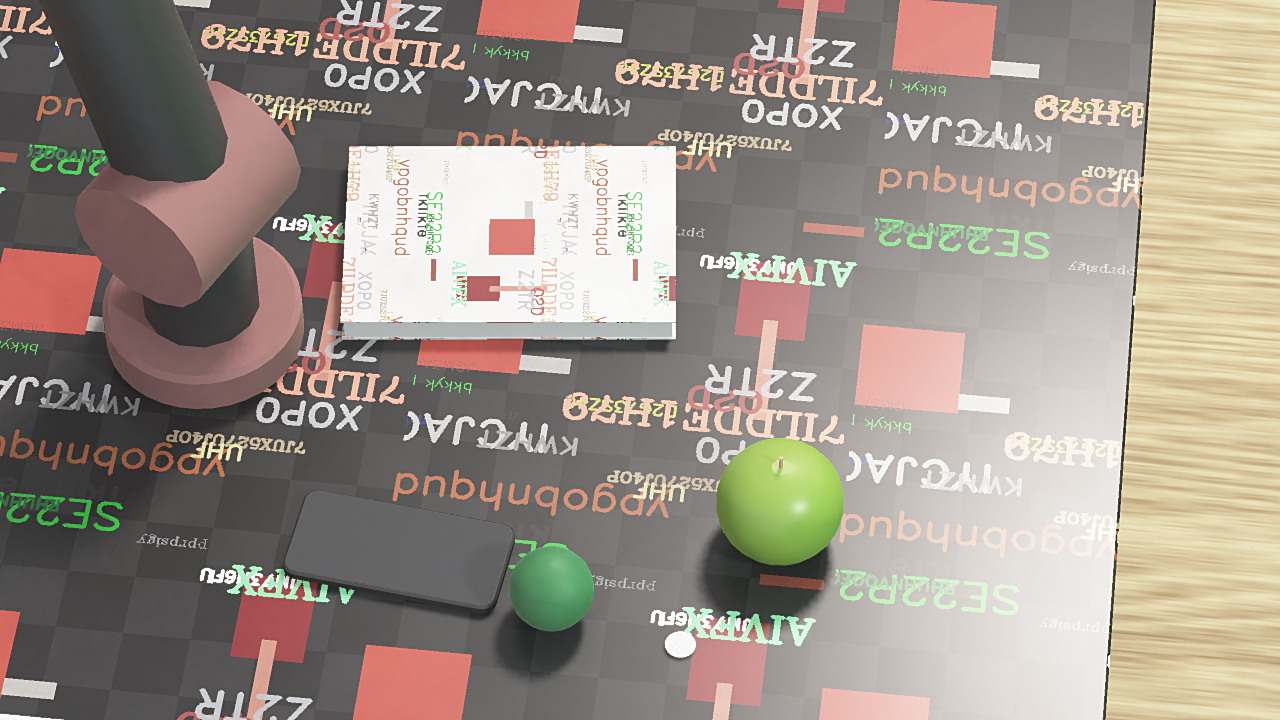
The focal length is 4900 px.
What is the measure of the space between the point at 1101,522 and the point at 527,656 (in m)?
0.39

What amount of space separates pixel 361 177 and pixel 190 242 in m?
0.26

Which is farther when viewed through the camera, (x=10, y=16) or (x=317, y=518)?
(x=10, y=16)

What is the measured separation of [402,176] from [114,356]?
24.2 cm

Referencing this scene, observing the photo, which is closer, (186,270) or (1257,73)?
(186,270)

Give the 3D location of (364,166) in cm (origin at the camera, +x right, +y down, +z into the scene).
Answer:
(-18.9, -13.3, 335.5)

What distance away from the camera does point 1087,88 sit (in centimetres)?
341.9

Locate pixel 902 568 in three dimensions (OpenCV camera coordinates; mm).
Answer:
(170, 135, 3173)

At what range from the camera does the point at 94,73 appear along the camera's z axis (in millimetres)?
3057

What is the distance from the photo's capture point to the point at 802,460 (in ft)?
10.28

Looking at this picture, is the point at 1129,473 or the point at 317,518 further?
the point at 1129,473

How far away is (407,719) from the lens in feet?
10.19

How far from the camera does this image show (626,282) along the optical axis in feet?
10.80

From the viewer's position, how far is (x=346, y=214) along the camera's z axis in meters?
3.33

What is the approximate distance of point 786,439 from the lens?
315.5cm

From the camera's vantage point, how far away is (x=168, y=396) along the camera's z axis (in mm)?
3244

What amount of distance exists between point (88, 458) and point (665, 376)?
38.7 centimetres

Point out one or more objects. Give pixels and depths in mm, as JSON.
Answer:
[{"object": "ball", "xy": [551, 588], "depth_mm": 3105}, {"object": "phone", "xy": [399, 551], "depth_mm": 3173}]
